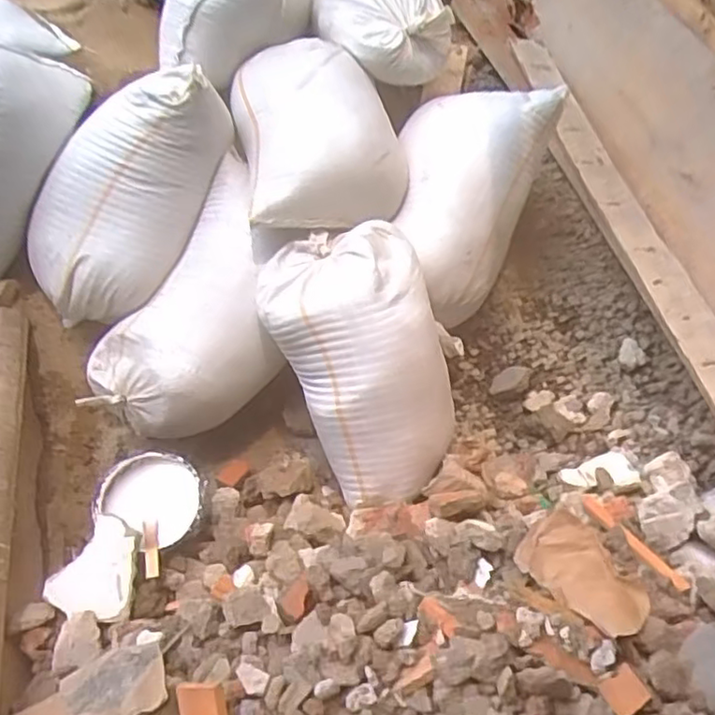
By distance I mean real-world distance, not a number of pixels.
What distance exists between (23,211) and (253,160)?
43.4cm

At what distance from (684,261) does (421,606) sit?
93.3cm

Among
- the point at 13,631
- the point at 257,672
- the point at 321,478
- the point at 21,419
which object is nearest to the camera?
the point at 257,672

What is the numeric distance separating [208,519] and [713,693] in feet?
2.728

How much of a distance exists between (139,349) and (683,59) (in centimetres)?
129.8

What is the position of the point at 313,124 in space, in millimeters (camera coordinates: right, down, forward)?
(-85, -457, 1255)

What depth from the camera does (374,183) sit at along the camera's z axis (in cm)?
120.0

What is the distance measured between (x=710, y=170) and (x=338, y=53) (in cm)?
77.0

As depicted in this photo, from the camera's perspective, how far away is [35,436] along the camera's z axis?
4.146ft

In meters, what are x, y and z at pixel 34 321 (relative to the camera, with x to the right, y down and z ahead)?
(-0.645, -0.072, 1.285)

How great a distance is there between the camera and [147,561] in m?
1.055

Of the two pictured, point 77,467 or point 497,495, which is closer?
point 497,495

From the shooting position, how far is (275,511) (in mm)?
1254

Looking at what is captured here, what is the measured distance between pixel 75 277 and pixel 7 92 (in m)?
0.327

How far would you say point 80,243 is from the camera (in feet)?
3.889

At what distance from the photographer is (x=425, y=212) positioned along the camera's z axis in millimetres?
1236

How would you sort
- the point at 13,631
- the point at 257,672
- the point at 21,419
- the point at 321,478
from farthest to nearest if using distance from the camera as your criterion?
1. the point at 321,478
2. the point at 21,419
3. the point at 13,631
4. the point at 257,672

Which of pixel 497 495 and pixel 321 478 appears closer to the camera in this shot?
pixel 497 495

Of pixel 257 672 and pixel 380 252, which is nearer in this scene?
pixel 257 672

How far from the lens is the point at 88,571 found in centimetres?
104.0

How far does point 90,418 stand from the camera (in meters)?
1.333

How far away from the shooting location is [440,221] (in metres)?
1.240

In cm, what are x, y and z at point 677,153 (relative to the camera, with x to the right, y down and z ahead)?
(65.3, -41.8, 130.9)
